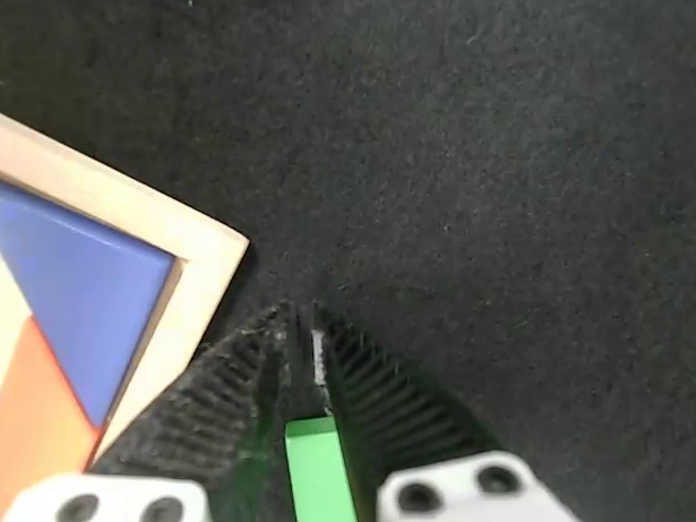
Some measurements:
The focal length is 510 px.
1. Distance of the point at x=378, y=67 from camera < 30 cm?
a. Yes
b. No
a.
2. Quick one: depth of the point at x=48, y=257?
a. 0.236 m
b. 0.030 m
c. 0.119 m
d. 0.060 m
c.
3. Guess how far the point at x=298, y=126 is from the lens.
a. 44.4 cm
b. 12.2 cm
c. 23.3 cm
b.
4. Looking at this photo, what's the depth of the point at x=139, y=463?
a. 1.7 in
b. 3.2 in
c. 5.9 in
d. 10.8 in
b.
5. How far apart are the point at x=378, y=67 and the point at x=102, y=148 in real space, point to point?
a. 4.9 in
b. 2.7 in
b.
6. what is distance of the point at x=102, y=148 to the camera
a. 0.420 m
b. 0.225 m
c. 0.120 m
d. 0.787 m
c.
